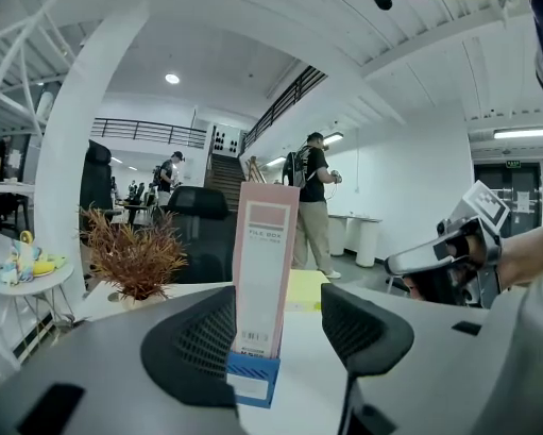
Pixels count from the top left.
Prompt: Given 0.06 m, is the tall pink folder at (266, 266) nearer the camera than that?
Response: no

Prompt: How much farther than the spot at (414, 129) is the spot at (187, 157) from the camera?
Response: Close to 3.12 m.

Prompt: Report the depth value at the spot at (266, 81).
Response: Approximately 3.99 m.

